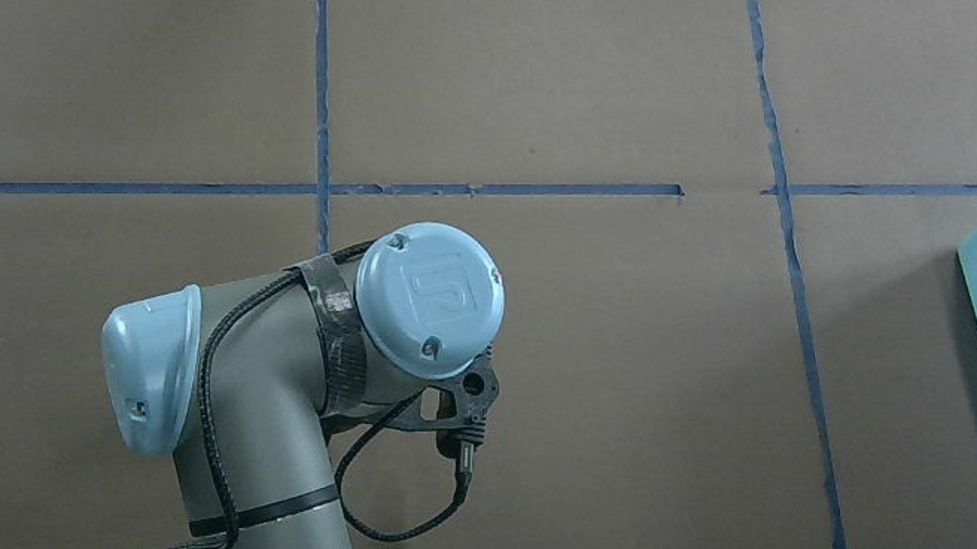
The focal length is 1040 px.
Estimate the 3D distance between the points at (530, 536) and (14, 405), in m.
0.418
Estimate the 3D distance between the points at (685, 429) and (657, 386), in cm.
4.0
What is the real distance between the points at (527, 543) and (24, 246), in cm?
47.8
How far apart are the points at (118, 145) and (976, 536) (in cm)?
75.8
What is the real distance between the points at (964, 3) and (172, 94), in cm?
74.2
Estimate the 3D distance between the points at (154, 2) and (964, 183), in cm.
74.0
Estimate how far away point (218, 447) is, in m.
0.488
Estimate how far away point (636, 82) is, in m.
0.938
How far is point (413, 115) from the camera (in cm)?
92.9
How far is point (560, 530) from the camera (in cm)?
79.4
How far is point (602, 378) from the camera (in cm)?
83.7
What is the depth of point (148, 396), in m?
0.478
